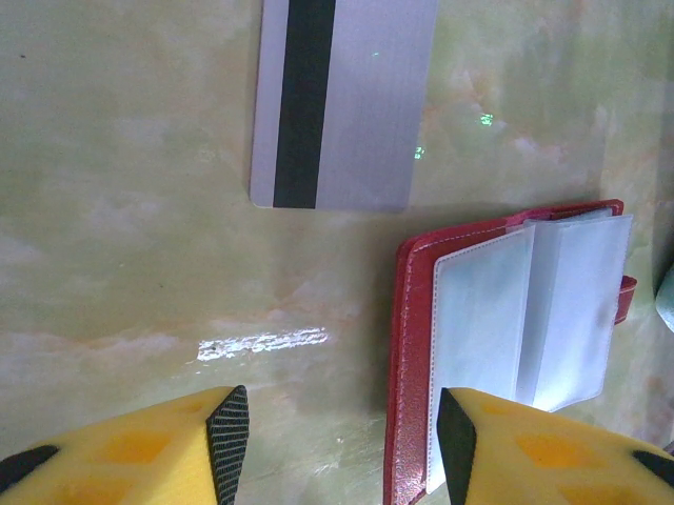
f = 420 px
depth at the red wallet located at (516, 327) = 16.6 cm
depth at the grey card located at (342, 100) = 11.1 cm
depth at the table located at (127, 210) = 8.8 cm
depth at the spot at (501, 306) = 15.5 cm
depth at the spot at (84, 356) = 9.0 cm
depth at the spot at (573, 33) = 16.3 cm
